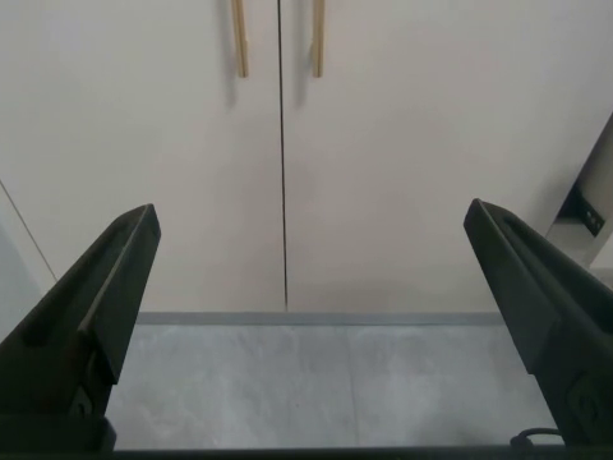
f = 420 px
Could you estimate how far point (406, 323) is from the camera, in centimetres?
Close to 85.7 centimetres.
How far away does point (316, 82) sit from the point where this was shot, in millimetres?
Roughly 475 millimetres.
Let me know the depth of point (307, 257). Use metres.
I'd say 0.661 metres.
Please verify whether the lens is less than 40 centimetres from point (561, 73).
No
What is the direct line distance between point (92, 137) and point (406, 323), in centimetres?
I'd say 66.8 centimetres.
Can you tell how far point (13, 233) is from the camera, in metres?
I'd say 0.608 metres.
